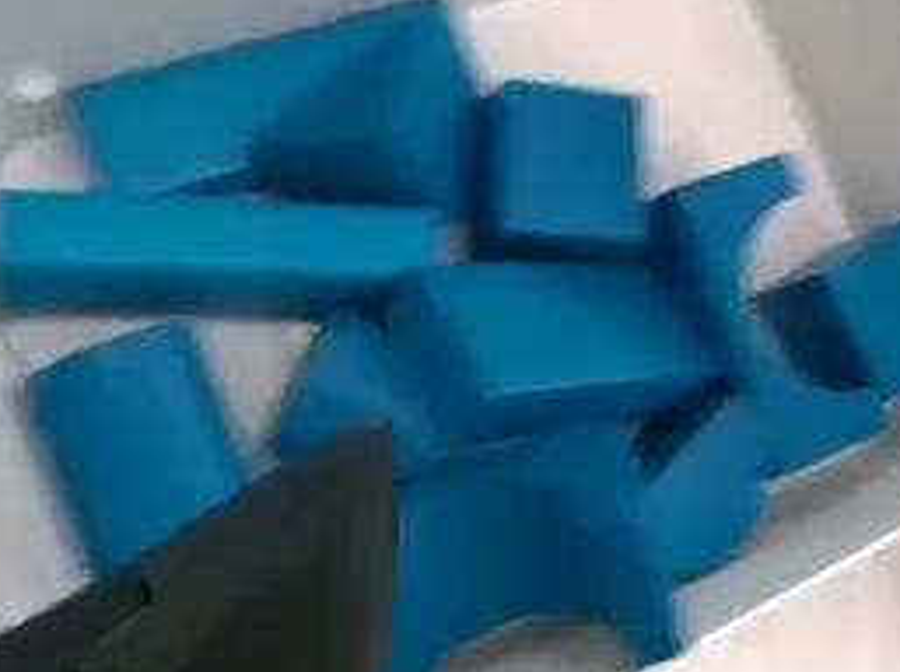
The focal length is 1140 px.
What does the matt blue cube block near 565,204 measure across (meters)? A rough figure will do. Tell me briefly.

The matt blue cube block near 565,204 measures 0.03 metres across.

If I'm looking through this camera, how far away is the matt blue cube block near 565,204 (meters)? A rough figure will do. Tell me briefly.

Looking through the camera, the matt blue cube block near 565,204 is about 0.22 metres away.

